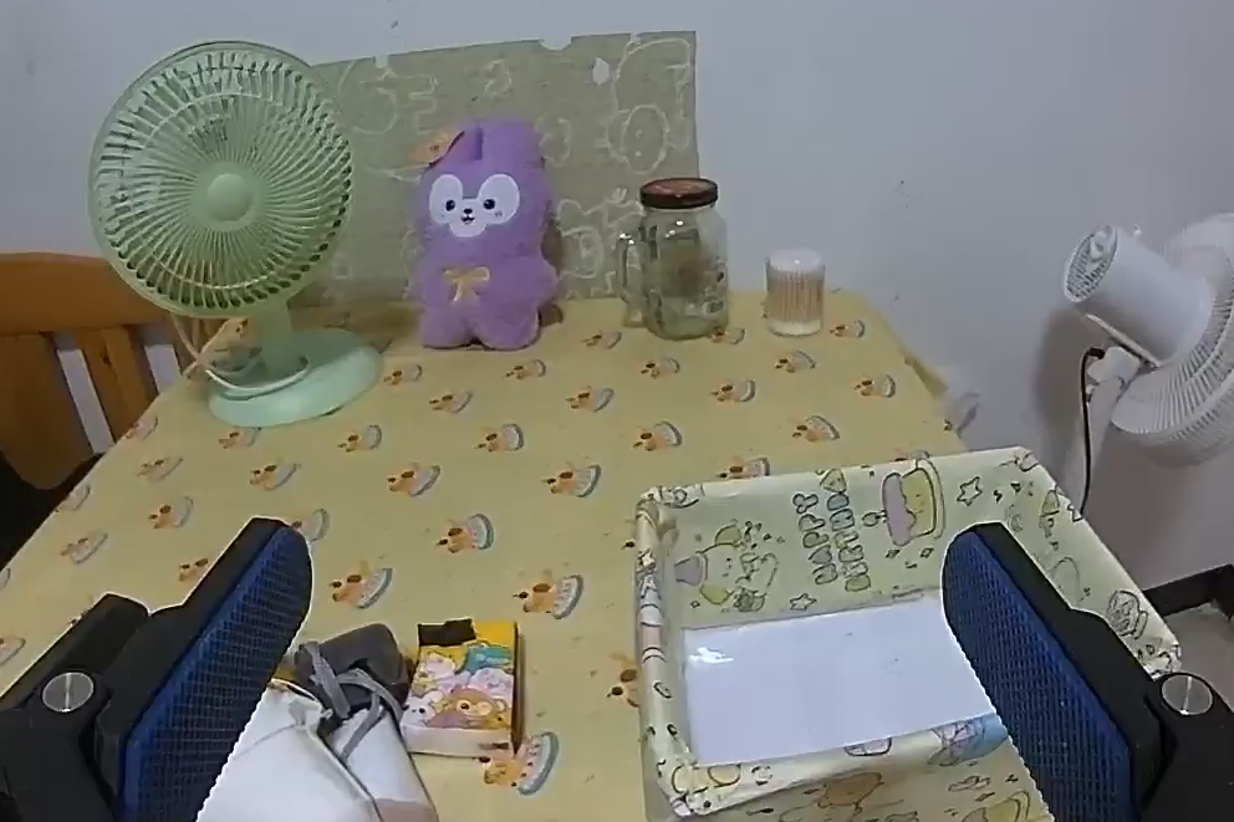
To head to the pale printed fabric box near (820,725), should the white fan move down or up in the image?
Down.

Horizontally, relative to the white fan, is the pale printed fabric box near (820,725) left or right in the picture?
Left.

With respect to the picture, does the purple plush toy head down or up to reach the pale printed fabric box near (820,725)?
Down.

